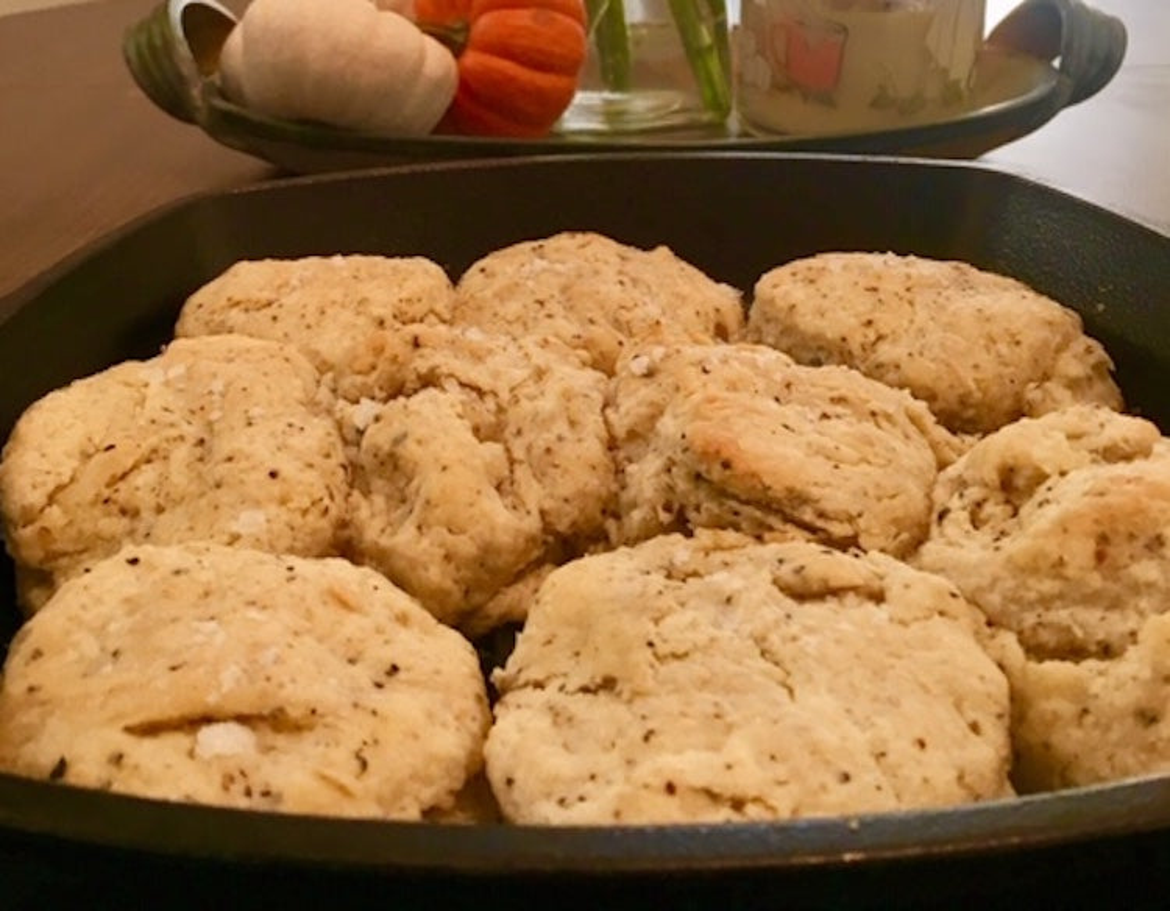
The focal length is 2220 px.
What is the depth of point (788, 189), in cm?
44.6
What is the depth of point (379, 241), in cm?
44.9
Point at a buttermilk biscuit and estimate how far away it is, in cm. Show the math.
Location: (743, 687)
Opposite edges: (499, 691), (1005, 682)
Apparent size = √((1005 − 499)² + (691 − 682)²) = 506 px
True size ≈ 7.2 cm
Depth = focal length × true size / apparent size = 2220 × 7.2 / 506 = 31.6 cm
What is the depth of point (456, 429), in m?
0.368
